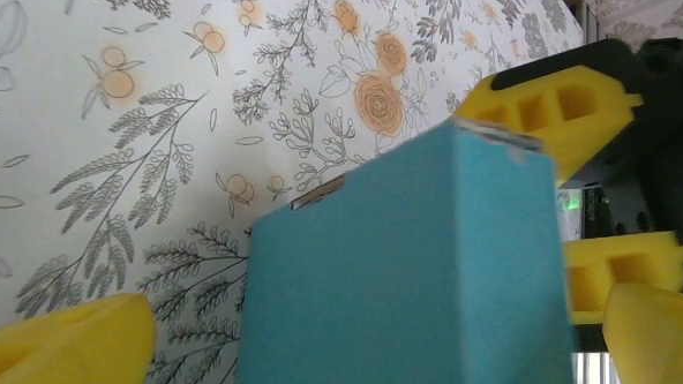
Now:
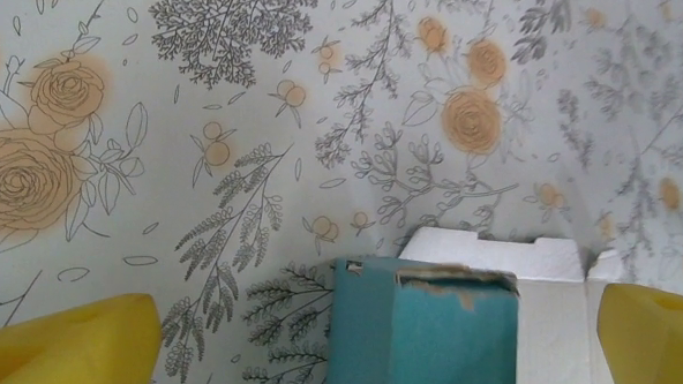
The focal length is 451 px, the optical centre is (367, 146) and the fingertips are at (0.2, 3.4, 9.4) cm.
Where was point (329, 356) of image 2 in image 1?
[242, 333]
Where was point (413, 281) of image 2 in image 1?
[468, 131]
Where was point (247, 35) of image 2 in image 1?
out of view
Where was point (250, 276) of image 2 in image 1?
[151, 234]
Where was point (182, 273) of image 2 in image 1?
[59, 224]
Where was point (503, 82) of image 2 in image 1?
[404, 75]
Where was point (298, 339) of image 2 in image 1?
[205, 314]
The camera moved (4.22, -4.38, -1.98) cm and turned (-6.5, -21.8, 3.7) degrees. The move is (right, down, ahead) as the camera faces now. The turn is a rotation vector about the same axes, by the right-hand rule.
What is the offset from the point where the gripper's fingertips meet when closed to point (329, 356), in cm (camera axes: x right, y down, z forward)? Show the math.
Same point in image 1: (242, 333)
Lens distortion: small
Without the rotation = (242, 333) rotated by (6.5, 21.8, -3.7) degrees = (428, 273)
Shift in x = 428 - 329 = 99 px
Pixels from centre = 428 - 367 = 61 px
Depth = (focal length * move right - pixels from centre * move ahead) / shift = (451 * 4.22 - 61 * (-1.98)) / 99 = (1903.22 - (-120.78)) / 99 = 2024 / 99 = 20.4 cm
Right of the camera = (x - centre x) * depth / focal length = (329 - 367) * 20.4 / 451 = -1.7 cm
Down from the camera = (y - centre y) * depth / focal length = (356 - 146) * 20.4 / 451 = 9.5 cm
From the fingertips = (right, down, depth) - fingertips = (-1.7, 9.5, 20.4) - (0.2, 3.4, 9.4) = (-1.9, 6.1, 11.0) cm
Would the fingertips close on that exact spot? no
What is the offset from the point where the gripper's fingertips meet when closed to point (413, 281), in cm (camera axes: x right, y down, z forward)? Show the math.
Same point in image 1: (468, 131)
Lens distortion: small
Without the rotation = (468, 131) rotated by (6.5, 21.8, -3.7) degrees = (676, 57)
Shift in x = 676 - 413 = 263 px
Pixels from centre = 676 - 367 = 309 px
Depth = (focal length * move right - pixels from centre * move ahead) / shift = (451 * 4.22 - 309 * (-1.98)) / 263 = (1903.22 - (-611.82)) / 263 = 2515.04 / 263 = 9.6 cm
Right of the camera = (x - centre x) * depth / focal length = (413 - 367) * 9.6 / 451 = 1.0 cm
Down from the camera = (y - centre y) * depth / focal length = (281 - 146) * 9.6 / 451 = 2.9 cm
From the fingertips = (right, down, depth) - fingertips = (1.0, 2.9, 9.6) - (0.2, 3.4, 9.4) = (0.8, -0.5, 0.2) cm
Would the fingertips close on that exact spot? yes
